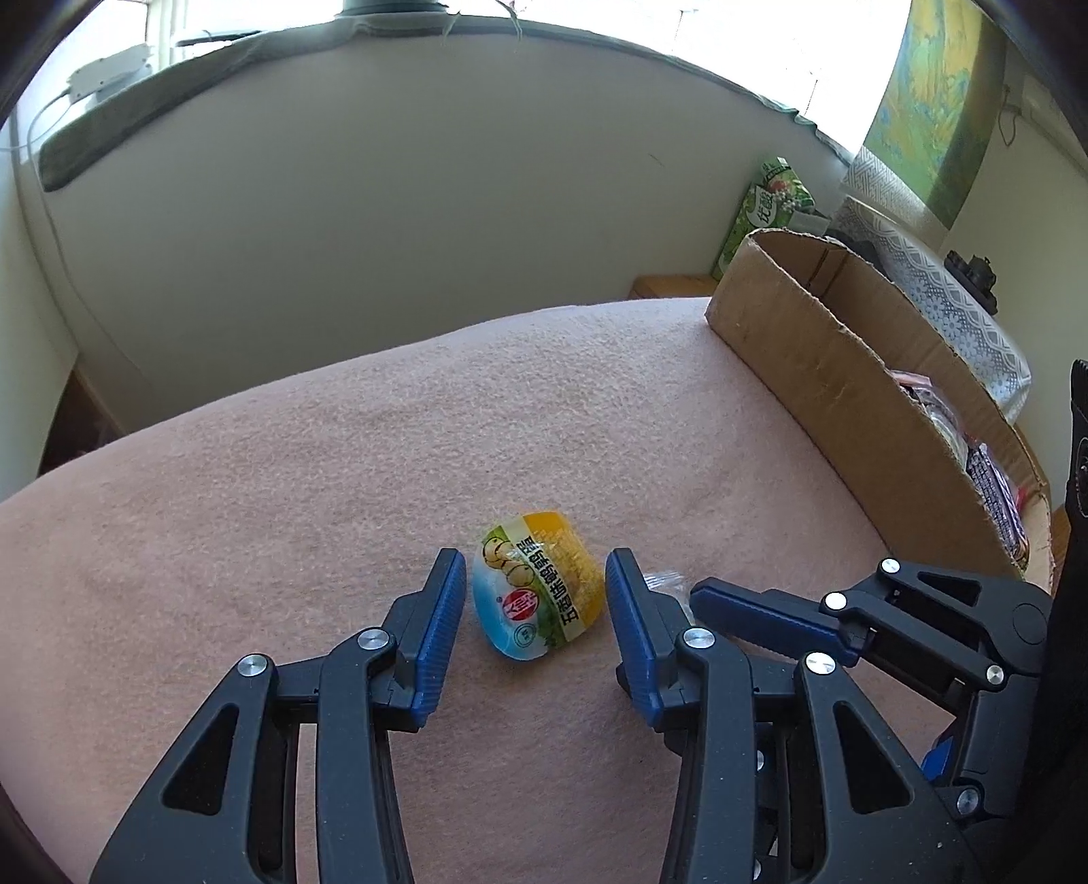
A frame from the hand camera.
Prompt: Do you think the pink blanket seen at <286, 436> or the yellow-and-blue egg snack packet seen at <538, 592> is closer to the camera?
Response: yellow-and-blue egg snack packet

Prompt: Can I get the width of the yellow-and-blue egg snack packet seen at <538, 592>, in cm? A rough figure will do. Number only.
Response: 4

